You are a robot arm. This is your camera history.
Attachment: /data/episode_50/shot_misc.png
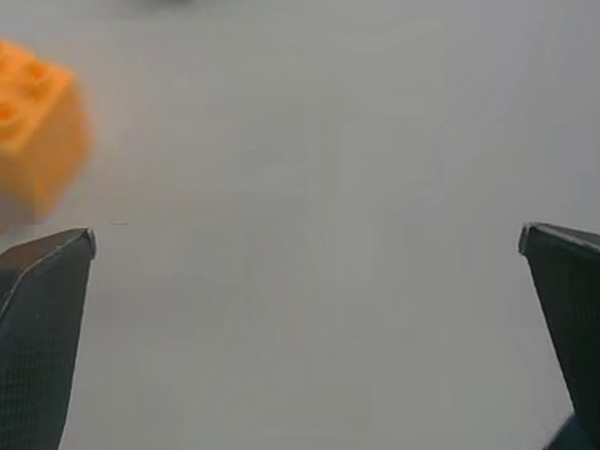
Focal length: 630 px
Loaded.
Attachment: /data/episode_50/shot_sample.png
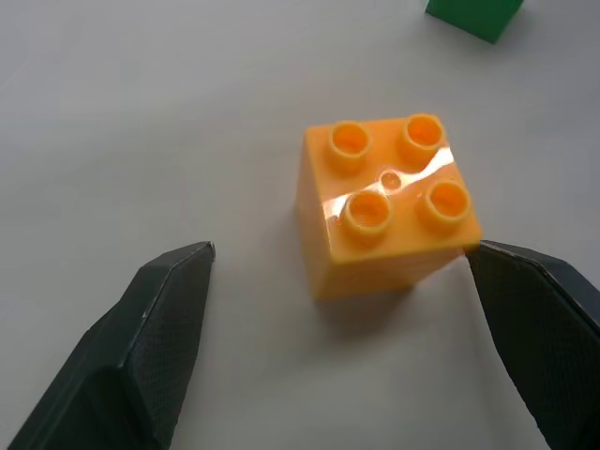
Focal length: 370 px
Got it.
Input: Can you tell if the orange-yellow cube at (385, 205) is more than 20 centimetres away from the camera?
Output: No.
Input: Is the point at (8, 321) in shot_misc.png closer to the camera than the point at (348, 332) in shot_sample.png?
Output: Yes.
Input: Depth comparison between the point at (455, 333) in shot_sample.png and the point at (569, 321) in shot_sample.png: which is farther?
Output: The point at (455, 333) in shot_sample.png.
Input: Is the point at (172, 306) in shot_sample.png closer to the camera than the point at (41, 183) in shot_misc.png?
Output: Yes.
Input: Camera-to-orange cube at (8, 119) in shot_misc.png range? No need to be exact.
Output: About 16 centimetres.
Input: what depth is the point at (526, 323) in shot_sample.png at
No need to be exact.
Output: About 7 centimetres.
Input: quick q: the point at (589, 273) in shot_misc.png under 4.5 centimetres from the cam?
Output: No.
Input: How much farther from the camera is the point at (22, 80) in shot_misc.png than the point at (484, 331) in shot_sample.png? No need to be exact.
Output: 6 centimetres.
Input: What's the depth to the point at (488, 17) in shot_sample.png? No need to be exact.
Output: About 14 centimetres.
